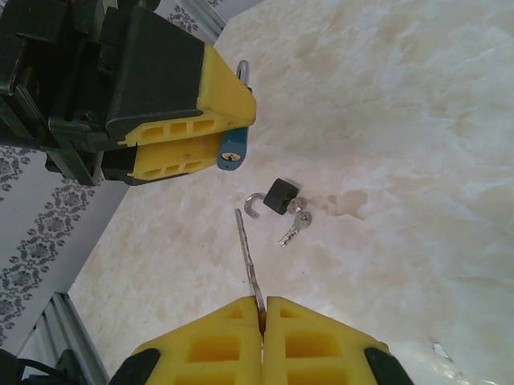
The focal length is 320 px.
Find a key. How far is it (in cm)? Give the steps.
Pixel: (300, 224)
Endpoints: (281, 238), (309, 214)
Apparent size = √((309 − 281)² + (238 − 214)²) = 37 px
Actual size ≈ 3.5 cm
Distance from the camera = focal length × actual size ÷ apparent size = 320 × 3.5 ÷ 37 = 30.3 cm
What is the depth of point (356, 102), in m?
0.330
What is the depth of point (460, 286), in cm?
19.1
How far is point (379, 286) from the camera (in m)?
0.223
